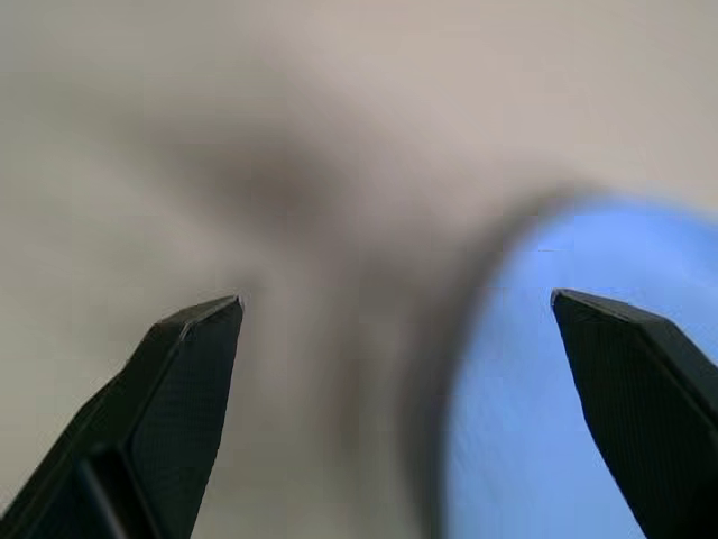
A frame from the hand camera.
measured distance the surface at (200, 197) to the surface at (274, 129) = 3.4 cm
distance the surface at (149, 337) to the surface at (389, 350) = 7.6 cm
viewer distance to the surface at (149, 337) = 7.3 cm
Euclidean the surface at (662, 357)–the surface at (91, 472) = 8.3 cm
